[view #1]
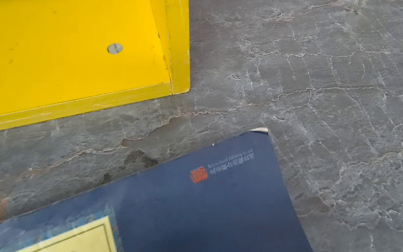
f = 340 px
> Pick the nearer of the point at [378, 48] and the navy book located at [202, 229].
The navy book located at [202, 229]
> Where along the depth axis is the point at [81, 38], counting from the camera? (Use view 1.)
0.233 m
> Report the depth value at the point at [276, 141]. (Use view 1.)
0.207 m
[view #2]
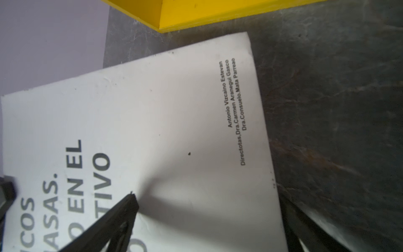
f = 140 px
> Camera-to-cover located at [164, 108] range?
0.093 m
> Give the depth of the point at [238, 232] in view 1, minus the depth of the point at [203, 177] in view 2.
0.073 m
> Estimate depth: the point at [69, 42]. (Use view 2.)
0.414 m
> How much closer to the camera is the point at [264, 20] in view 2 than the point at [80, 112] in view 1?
0.088 m
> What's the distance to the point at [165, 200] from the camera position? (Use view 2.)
0.091 m
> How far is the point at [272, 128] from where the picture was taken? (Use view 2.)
0.121 m
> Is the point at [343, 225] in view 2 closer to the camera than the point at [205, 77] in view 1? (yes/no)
Yes
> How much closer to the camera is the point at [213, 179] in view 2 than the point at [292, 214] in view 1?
0.079 m
